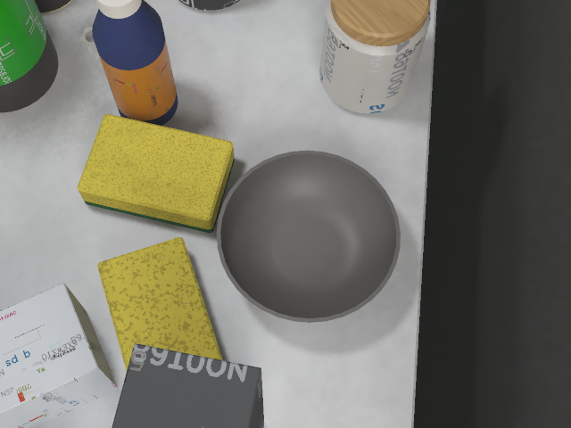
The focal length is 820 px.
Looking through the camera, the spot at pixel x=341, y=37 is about 598 millimeters away.
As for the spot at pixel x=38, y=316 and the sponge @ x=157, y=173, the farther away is the sponge @ x=157, y=173.
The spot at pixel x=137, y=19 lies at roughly 558 millimeters from the camera.
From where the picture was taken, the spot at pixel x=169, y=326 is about 585 millimeters away.
